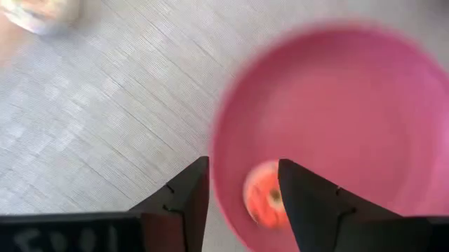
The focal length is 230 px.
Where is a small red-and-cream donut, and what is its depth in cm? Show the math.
Pixel: (264, 203)
Edges: (258, 165), (268, 227)
Apparent size = √((268 - 258)² + (227 - 165)²) = 63 px
True size ≈ 4.8 cm
Distance = focal length × true size / apparent size = 230 × 4.8 / 63 = 17.5 cm
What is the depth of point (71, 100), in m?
0.183
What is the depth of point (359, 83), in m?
0.187
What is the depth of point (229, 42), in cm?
18.6
